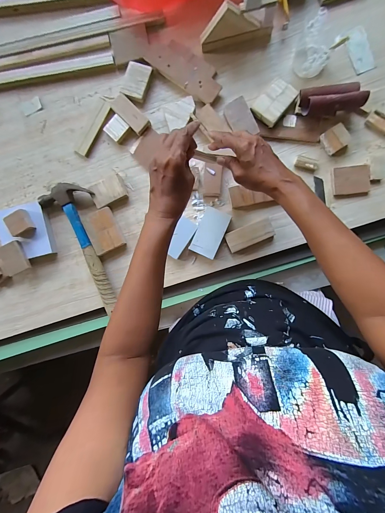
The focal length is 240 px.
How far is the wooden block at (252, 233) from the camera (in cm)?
46.4
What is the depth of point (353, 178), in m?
0.446
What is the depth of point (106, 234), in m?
0.471
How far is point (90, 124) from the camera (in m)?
0.481
